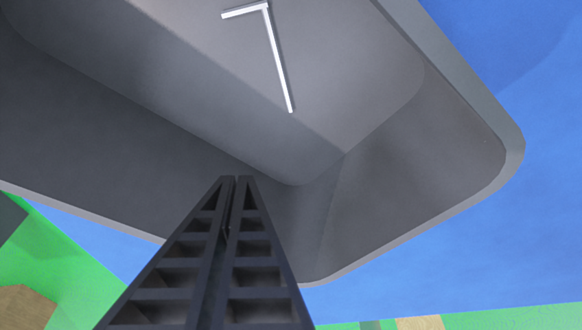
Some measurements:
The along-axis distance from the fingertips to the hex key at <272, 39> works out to 3.8 inches.
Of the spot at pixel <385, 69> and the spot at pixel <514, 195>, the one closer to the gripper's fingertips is the spot at pixel <385, 69>.
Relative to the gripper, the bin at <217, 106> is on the left.
